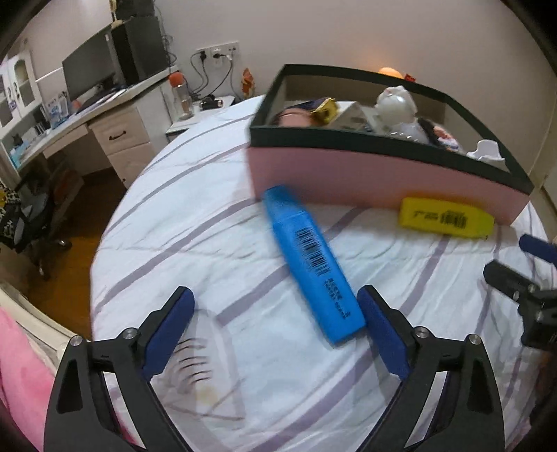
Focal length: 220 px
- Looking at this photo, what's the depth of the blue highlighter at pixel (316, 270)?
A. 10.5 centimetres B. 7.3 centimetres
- A
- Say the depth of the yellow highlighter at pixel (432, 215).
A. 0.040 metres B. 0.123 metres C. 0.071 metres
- B
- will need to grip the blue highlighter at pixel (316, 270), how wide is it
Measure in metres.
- 0.024 metres
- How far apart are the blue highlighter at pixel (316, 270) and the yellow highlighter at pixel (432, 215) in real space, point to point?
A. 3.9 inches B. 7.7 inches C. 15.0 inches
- A
